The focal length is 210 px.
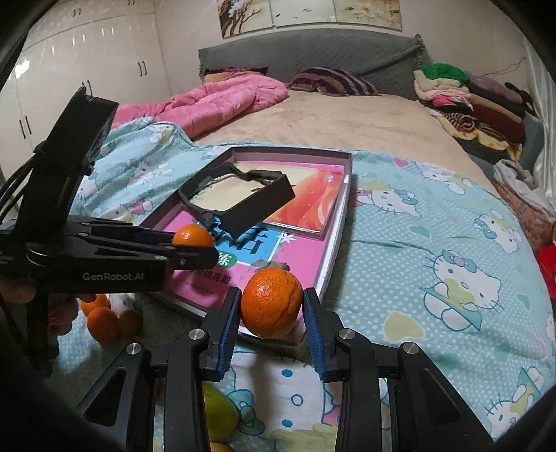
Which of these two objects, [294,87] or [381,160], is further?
[294,87]

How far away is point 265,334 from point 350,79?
1.517m

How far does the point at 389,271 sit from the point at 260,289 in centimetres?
13.5

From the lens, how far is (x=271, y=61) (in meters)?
1.467

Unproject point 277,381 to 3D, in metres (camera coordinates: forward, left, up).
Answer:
(0.114, -0.002, -0.090)

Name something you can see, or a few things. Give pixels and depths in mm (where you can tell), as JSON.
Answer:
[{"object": "Hello Kitty blanket", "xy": [434, 250], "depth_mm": 184}, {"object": "green fruit", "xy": [217, 412], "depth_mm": 96}, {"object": "pink quilt", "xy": [222, 101], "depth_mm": 698}, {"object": "tray", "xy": [342, 195]}]

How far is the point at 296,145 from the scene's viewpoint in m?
0.437

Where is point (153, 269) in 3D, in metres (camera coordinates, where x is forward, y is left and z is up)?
(0.096, 0.061, -0.016)

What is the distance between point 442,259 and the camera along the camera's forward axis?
0.174 m

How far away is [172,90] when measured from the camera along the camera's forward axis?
83.60 inches

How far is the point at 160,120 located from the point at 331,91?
104.1cm

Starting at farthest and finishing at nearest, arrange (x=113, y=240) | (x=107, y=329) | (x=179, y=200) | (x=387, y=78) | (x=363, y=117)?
(x=387, y=78) > (x=363, y=117) > (x=179, y=200) > (x=107, y=329) > (x=113, y=240)

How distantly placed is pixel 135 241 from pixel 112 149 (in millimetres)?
446

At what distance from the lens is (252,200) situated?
230mm

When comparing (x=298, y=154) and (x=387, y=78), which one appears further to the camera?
(x=387, y=78)

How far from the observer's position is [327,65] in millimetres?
1332

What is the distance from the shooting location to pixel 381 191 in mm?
277

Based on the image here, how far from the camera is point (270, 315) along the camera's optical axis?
9.9 centimetres
